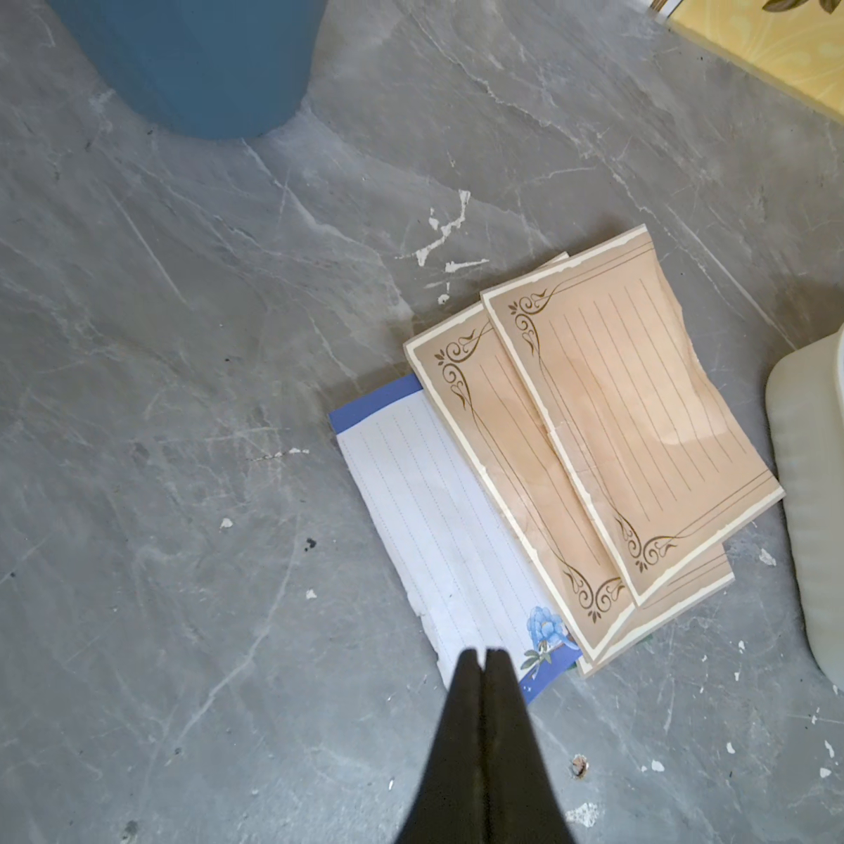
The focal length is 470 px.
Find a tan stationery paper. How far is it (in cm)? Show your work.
Position in the image: (671, 479)
Endpoints: (559, 261), (708, 548)
Size in pixels = sqrt((708 - 559)**2 + (548 - 261)**2) = 323 px
True size ~ 18.3 cm
Depth = focal length * true size / size in pixels = 470 * 18.3 / 323 = 26.6 cm
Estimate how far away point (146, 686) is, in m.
0.19
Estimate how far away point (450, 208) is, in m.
0.29
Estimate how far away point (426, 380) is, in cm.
24.1
